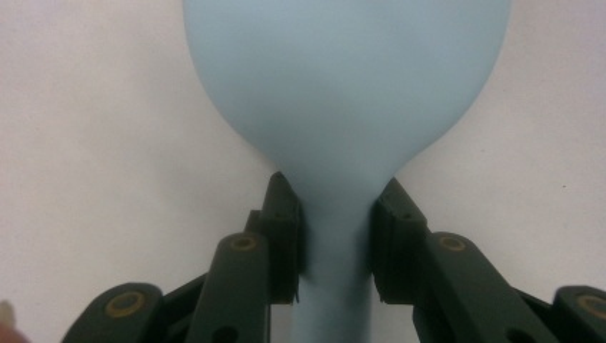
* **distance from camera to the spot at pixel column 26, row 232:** 0.115 meters.
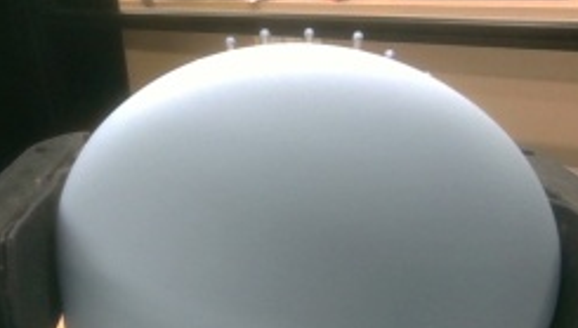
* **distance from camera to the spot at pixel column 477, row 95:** 1.469 meters.
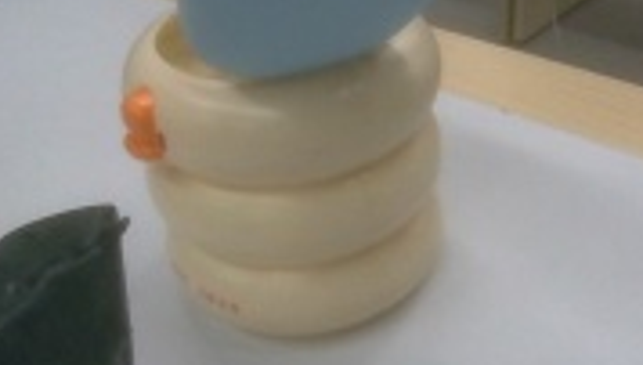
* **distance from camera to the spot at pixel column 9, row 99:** 0.450 meters.
